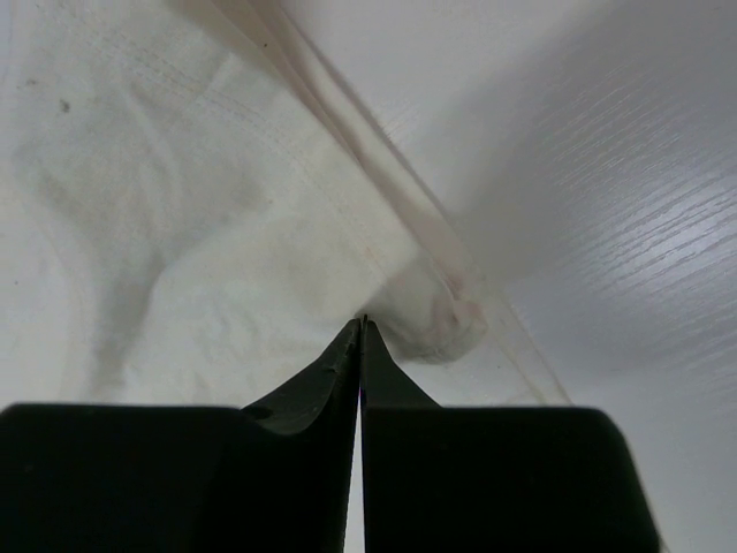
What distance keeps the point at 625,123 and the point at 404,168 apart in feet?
0.210

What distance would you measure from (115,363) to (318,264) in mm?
112

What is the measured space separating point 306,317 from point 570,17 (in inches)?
4.76

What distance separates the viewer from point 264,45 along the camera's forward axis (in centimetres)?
13.4

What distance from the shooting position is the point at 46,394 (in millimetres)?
212

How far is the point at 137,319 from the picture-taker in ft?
0.600

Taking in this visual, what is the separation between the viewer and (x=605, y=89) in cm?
12.4

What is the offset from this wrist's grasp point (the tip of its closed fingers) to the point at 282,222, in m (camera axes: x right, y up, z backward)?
(-0.026, 0.036, -0.002)

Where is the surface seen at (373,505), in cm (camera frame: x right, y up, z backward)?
(0.0, -1.5, -3.0)

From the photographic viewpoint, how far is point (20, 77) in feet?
0.486

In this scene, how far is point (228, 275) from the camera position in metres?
0.163

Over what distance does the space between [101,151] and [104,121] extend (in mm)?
11

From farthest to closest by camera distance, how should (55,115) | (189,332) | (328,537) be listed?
1. (189,332)
2. (55,115)
3. (328,537)

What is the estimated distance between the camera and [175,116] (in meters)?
0.142

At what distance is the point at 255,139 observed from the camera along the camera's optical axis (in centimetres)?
14.1

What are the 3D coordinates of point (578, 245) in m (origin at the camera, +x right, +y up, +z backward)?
(0.062, 0.008, -0.141)

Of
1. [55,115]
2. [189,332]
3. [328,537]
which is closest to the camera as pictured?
[328,537]

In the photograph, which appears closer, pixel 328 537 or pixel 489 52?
pixel 328 537

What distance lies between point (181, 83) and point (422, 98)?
0.242ft

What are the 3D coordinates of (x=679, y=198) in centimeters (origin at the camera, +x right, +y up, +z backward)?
(8.8, 2.2, -13.0)

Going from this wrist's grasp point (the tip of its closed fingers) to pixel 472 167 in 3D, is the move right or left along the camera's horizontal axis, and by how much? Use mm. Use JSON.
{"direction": "right", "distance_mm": 35}

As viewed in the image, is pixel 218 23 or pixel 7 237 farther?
pixel 7 237

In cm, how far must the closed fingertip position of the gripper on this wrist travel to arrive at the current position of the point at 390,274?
2.1

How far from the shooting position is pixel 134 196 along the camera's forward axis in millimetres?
157

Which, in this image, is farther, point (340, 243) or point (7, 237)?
point (7, 237)

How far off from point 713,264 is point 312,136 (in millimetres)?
128

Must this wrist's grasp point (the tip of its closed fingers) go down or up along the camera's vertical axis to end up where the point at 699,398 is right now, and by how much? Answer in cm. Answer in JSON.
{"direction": "down", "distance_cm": 2.3}
